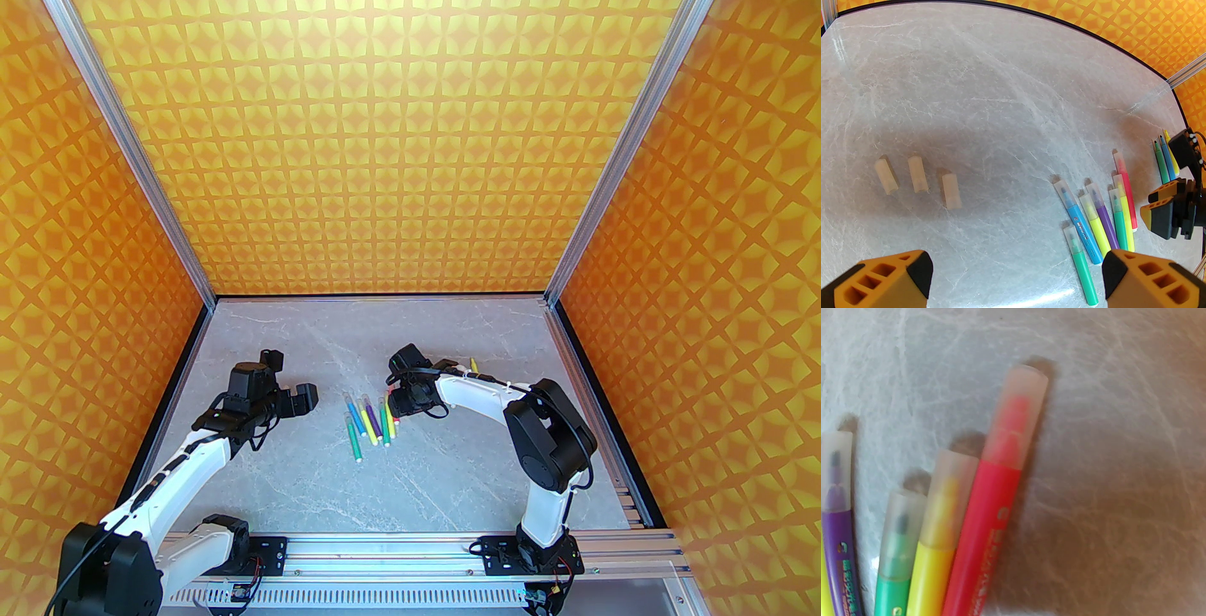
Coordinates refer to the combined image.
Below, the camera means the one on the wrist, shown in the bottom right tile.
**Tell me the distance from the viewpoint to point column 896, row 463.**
The depth of point column 896, row 463 is 11.3 centimetres.

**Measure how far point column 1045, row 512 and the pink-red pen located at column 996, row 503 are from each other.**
The real-world distance between point column 1045, row 512 and the pink-red pen located at column 996, row 503 is approximately 1.9 centimetres.

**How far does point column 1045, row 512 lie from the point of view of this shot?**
By my estimate, point column 1045, row 512 is 10.6 centimetres from the camera.

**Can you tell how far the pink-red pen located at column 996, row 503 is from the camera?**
The z-distance from the camera to the pink-red pen located at column 996, row 503 is 10.0 centimetres.

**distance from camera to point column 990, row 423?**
The distance between the lens and point column 990, row 423 is 10.9 centimetres.

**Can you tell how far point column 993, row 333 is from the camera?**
The image puts point column 993, row 333 at a depth of 11.0 centimetres.

